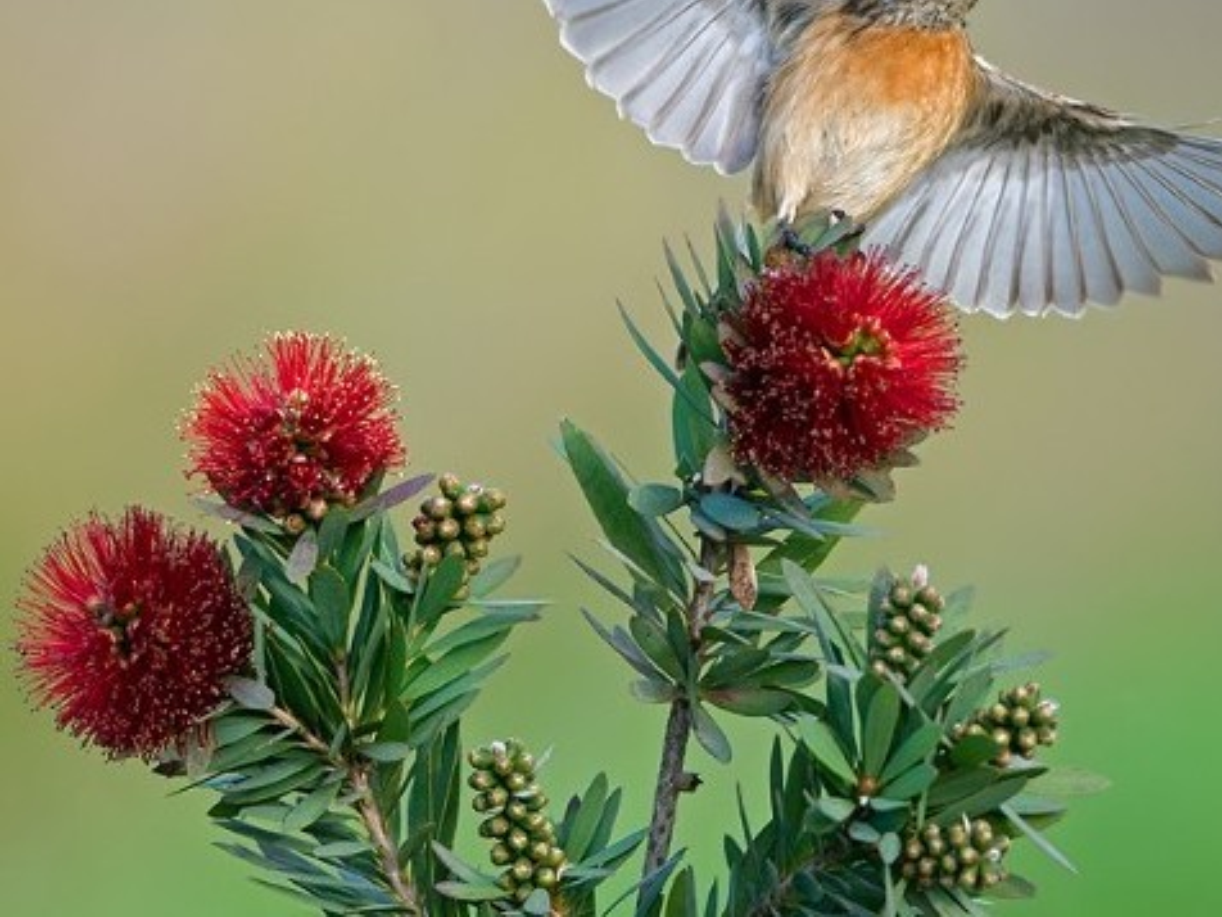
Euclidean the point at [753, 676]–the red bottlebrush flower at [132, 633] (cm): 11.6
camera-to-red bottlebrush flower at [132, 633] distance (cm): 56.0
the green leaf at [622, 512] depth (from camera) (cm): 60.4
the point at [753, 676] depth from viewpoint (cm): 59.4
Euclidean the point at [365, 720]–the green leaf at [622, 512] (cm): 6.3
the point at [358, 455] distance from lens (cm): 57.8
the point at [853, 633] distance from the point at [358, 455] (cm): 10.1
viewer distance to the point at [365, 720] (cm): 58.3
